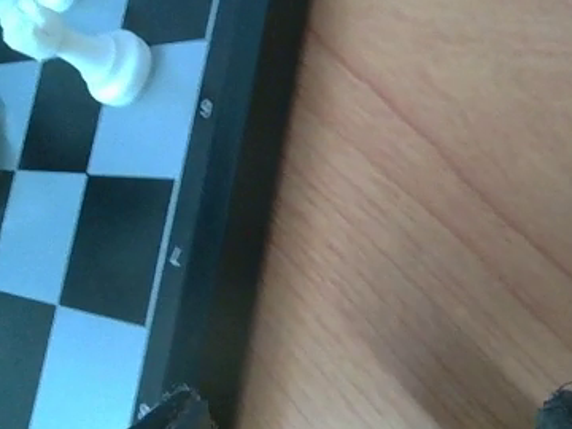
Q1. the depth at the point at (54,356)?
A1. 5.9 in

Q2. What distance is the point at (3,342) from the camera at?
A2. 6.4 in

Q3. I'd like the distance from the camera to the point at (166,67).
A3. 5.7 in

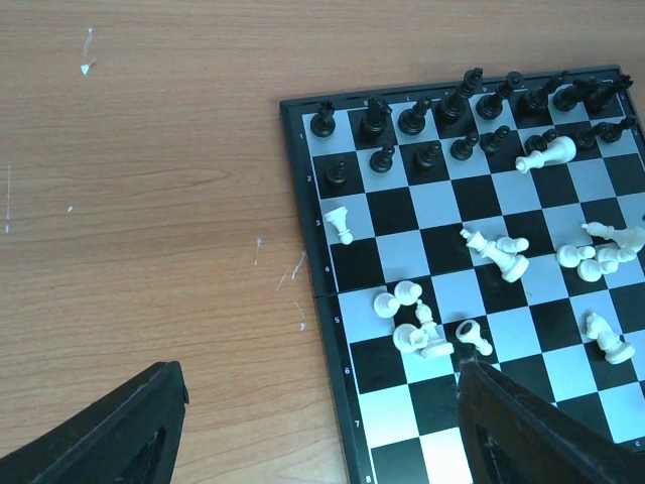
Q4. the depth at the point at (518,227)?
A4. 11.0 in

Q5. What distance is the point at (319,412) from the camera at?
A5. 10.0 in

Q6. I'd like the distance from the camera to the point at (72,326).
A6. 9.8 in

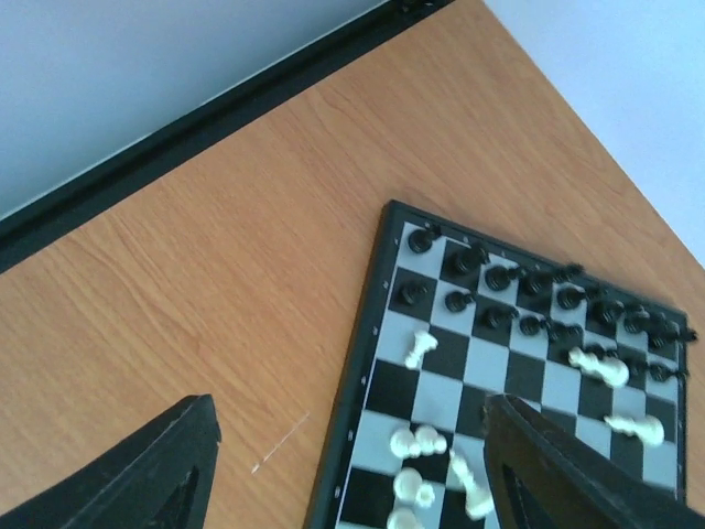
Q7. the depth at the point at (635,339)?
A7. 13.3 in

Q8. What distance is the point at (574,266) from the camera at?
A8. 11.4 in

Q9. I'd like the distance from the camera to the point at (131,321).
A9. 9.9 in

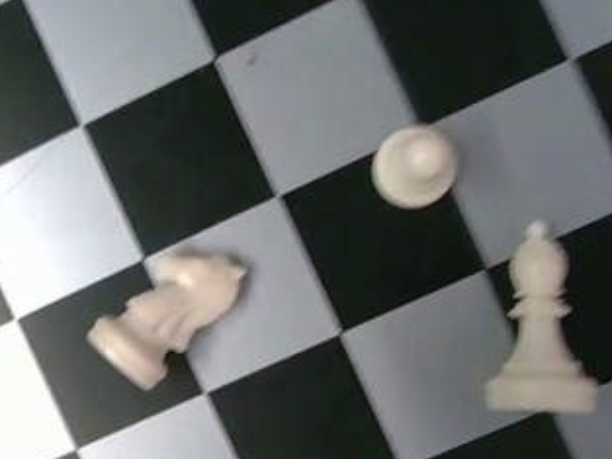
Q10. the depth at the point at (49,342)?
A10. 6.4 in

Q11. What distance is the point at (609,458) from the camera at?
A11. 6.3 in

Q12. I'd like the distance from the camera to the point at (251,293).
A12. 6.4 in

